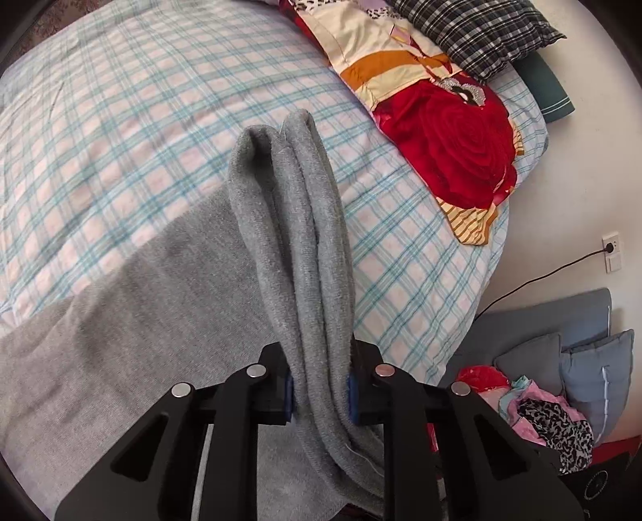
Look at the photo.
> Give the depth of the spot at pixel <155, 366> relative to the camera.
0.118 meters
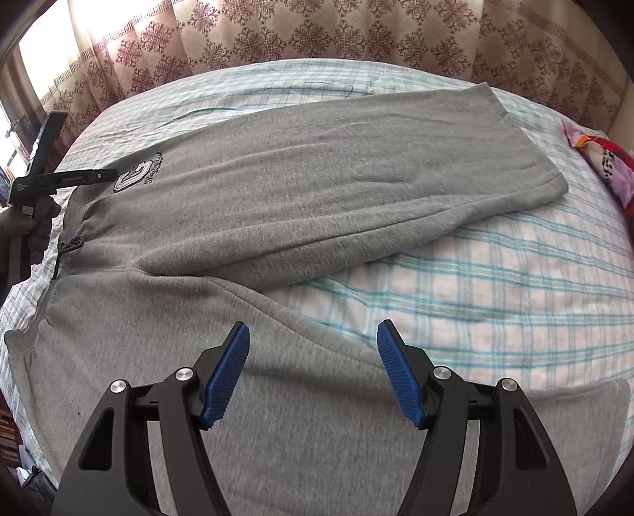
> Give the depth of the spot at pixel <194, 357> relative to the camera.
0.146 meters
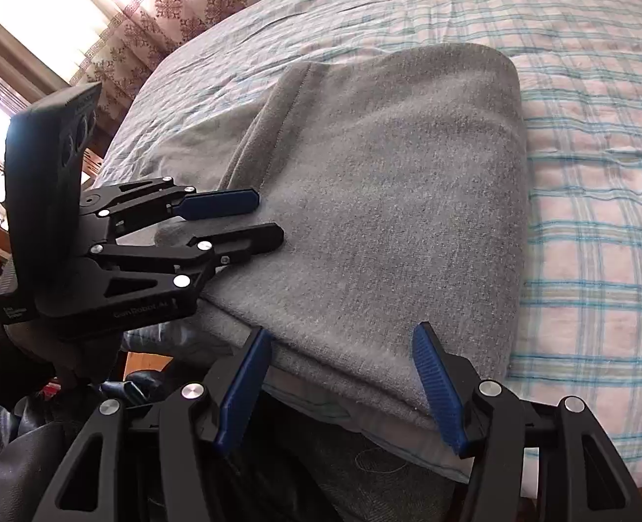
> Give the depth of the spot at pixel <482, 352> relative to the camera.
0.102 meters
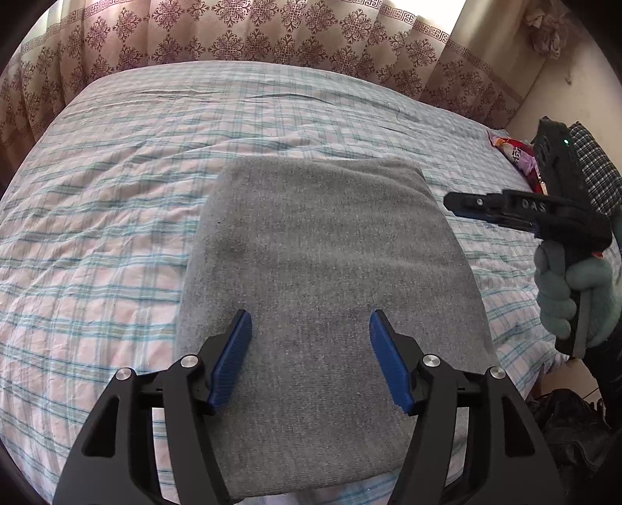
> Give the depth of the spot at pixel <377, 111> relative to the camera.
0.464 meters
